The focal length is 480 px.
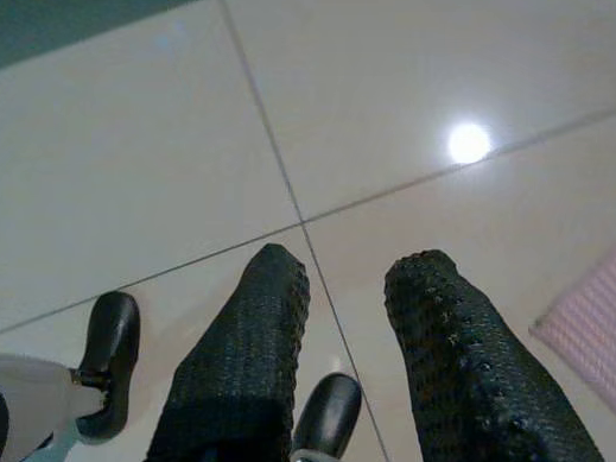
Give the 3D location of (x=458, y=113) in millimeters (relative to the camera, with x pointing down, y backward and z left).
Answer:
(-171, -695, -220)

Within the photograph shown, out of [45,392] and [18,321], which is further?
[18,321]

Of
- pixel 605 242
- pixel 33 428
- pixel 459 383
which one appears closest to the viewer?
pixel 459 383

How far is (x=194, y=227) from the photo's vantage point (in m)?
0.69

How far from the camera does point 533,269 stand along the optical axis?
25.60 inches

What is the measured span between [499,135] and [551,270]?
203 millimetres

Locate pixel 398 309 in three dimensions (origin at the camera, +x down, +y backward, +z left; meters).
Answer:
(0.016, -0.096, -0.018)

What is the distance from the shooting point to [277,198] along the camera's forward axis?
68.6cm

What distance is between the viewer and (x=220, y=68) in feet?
2.36

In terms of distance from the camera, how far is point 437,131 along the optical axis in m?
0.69

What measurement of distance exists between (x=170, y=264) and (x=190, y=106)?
0.23m

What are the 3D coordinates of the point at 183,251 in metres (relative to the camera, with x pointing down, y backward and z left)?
(0.028, -0.683, 0.176)

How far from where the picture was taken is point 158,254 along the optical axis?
2.244ft

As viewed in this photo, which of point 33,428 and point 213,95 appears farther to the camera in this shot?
point 213,95

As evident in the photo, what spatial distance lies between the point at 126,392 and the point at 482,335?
0.67 meters

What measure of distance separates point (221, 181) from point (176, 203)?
72 mm

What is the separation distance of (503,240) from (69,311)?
0.61m

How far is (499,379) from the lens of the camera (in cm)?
6.2

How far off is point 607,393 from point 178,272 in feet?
1.96

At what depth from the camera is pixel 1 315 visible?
681 millimetres

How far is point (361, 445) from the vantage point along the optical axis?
2.050 ft

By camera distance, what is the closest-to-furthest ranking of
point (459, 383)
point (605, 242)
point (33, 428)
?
point (459, 383)
point (33, 428)
point (605, 242)

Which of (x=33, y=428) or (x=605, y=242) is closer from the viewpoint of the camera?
(x=33, y=428)
